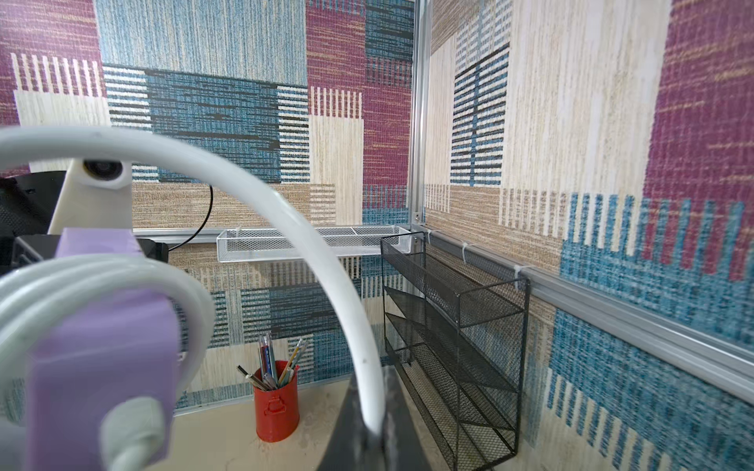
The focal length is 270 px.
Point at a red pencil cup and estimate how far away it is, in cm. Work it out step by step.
Position in the image: (276, 404)
Edge pixels: (254, 404), (297, 403)
Apparent size = √((297 - 254)² + (404 - 403)²) = 43 px
Physical size ≈ 8.7 cm
Depth = focal length × physical size / apparent size = 270 × 8.7 / 43 = 54.6 cm
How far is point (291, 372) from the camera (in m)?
0.543
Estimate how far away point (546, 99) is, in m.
0.375
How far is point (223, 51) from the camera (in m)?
0.577
